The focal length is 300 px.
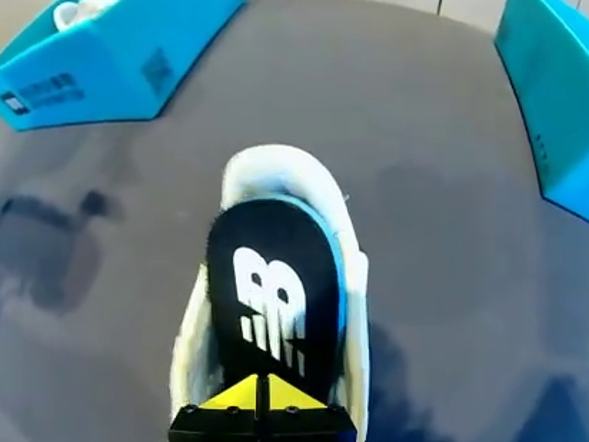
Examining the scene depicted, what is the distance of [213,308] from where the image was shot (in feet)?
0.408

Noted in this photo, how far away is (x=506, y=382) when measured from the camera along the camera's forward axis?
0.162 m

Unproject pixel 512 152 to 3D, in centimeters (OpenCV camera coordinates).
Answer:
(22.5, -8.0, 24.7)

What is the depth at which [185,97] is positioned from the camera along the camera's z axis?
0.995 ft

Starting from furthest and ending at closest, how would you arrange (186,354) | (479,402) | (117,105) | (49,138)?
1. (49,138)
2. (117,105)
3. (479,402)
4. (186,354)

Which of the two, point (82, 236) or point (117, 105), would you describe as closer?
point (82, 236)

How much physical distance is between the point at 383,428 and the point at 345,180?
18.6 centimetres

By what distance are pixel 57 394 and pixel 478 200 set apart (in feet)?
1.351

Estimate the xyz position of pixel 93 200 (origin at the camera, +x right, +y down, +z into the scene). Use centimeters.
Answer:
(-20.0, -2.7, 25.6)

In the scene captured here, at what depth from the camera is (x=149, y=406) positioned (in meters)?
0.172

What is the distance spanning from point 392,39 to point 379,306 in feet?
1.100

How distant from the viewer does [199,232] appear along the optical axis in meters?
0.229

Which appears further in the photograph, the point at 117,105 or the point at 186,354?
the point at 117,105

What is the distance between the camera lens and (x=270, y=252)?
0.115 metres

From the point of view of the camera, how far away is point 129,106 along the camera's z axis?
27.7 centimetres

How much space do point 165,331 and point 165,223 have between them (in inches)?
3.51

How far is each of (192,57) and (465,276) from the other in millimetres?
373

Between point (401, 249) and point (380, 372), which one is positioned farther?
point (401, 249)

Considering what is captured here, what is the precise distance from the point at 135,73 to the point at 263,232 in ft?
0.796

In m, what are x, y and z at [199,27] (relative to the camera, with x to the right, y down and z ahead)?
(-0.112, -0.256, 0.319)

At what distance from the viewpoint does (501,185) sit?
23.1cm

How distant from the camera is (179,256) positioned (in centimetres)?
22.2

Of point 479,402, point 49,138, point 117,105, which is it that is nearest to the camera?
point 479,402
